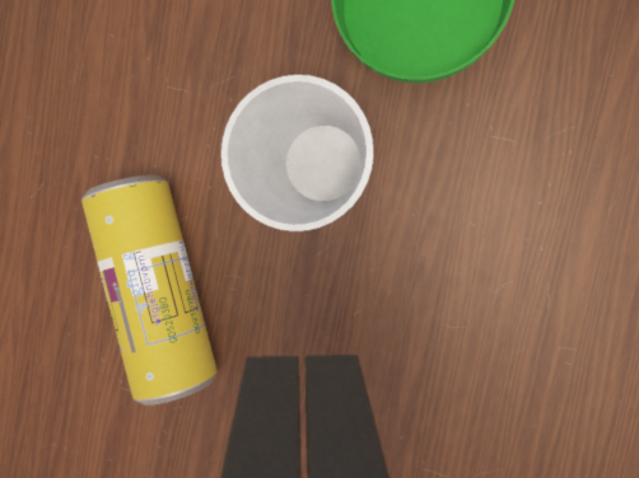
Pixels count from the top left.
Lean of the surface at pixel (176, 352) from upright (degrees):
52
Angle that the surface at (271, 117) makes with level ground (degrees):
82
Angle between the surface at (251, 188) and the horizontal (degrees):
82
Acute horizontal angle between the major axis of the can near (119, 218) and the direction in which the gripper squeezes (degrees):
76
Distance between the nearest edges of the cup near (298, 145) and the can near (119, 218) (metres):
0.065
